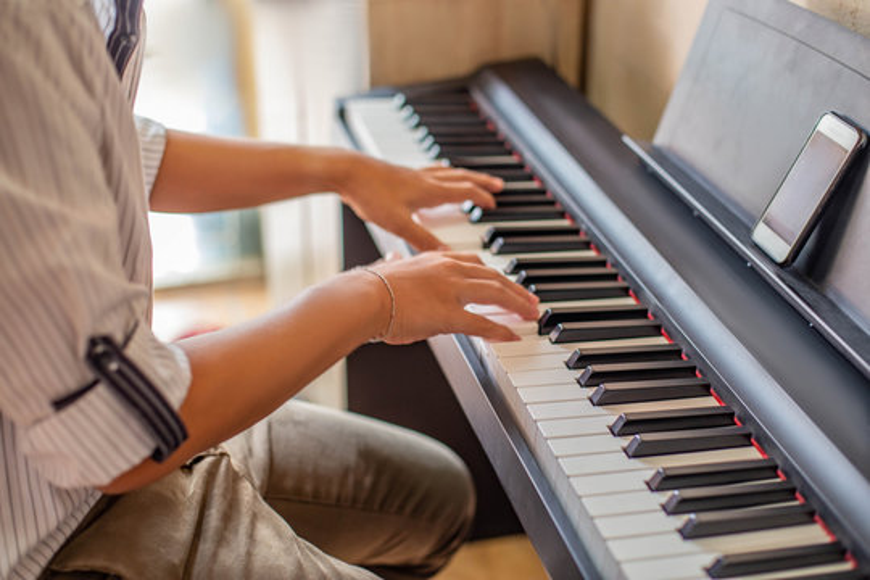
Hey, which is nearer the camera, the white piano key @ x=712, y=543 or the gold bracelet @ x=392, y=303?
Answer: the white piano key
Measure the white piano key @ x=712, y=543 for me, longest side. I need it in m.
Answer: 0.146 meters
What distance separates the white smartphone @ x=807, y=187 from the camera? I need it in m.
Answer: 1.168 meters
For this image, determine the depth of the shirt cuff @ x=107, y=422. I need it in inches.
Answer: 37.0 inches
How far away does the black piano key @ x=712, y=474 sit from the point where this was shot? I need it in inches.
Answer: 41.3 inches
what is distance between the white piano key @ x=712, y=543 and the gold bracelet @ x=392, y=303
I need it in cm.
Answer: 31.6 centimeters
